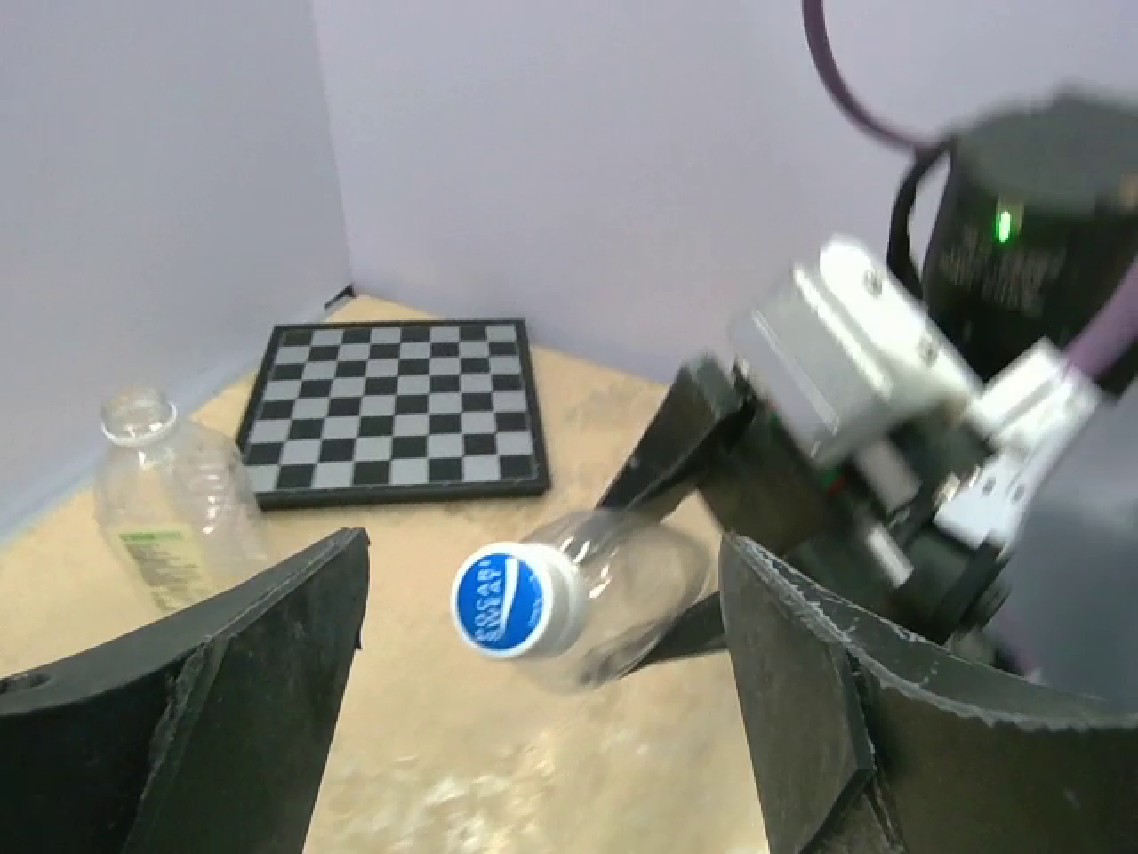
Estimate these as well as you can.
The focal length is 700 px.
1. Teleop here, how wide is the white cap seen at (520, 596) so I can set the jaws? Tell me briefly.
Around 3.8 centimetres, I'd say.
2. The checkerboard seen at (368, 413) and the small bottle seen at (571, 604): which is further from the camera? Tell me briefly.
The checkerboard, it's more distant.
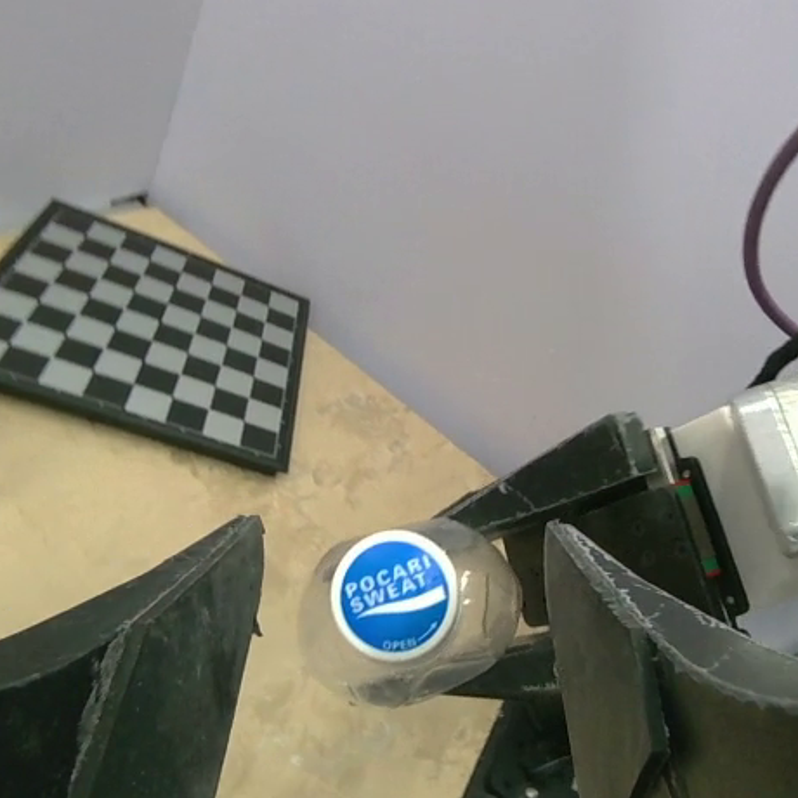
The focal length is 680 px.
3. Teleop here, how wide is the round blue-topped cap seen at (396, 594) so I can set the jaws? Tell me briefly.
Around 2.8 centimetres, I'd say.
